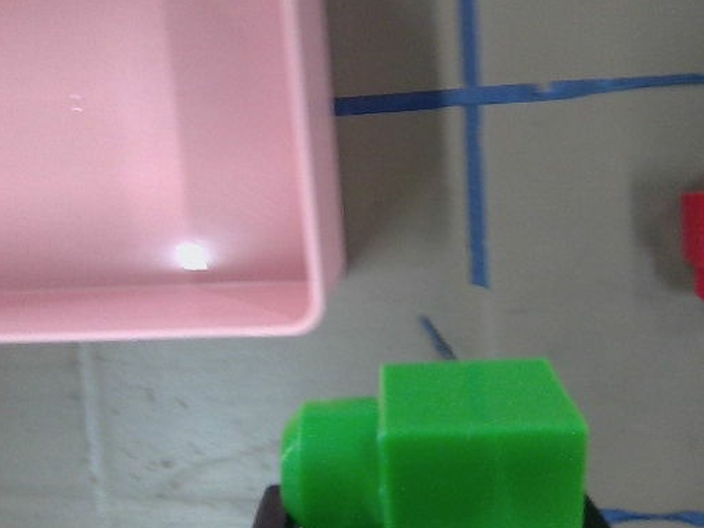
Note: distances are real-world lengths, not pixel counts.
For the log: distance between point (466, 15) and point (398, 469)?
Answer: The distance is about 29.7 cm.
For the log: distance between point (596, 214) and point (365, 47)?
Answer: The distance is about 15.7 cm.
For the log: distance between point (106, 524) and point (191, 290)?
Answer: The distance is about 17.1 cm.
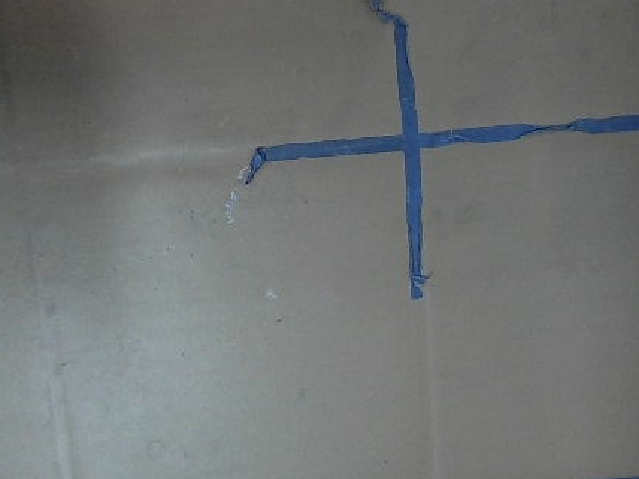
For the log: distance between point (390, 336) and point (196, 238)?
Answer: The distance is about 14.3 cm.
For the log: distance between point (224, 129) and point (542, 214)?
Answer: The distance is about 21.2 cm.
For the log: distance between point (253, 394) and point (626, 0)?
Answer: The distance is about 34.6 cm.
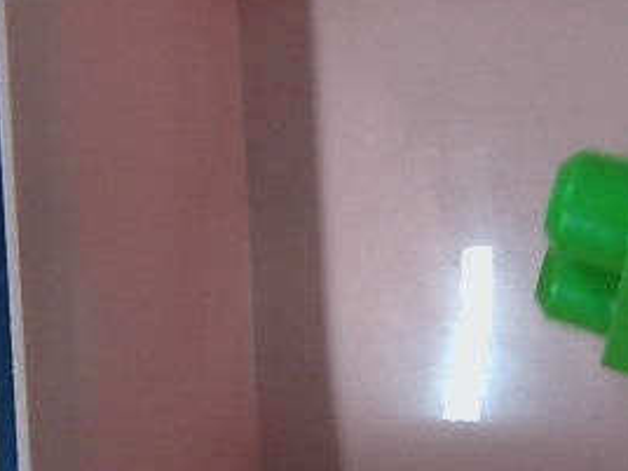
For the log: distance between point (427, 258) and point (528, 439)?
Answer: The distance is about 6.1 cm.
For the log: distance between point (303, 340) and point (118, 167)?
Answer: The distance is about 9.1 cm.
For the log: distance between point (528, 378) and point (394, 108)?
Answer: The distance is about 9.0 cm.
